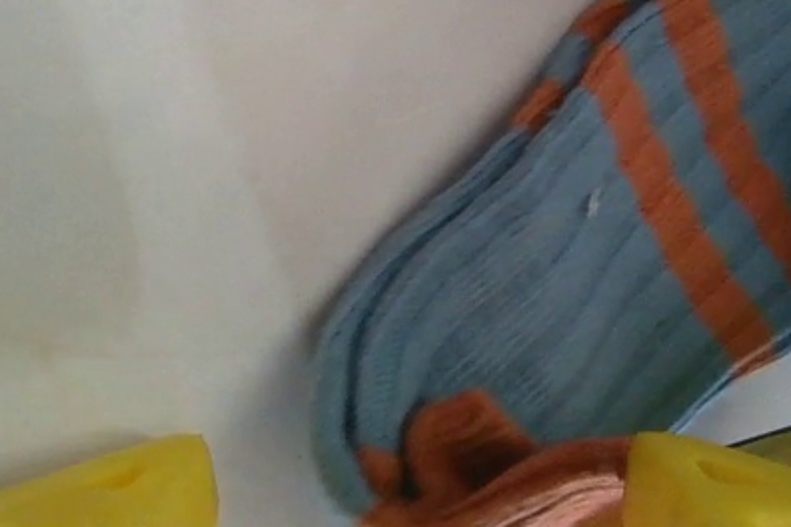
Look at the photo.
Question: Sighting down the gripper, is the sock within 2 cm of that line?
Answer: no

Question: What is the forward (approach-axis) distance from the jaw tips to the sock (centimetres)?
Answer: Around 4.5 cm forward.

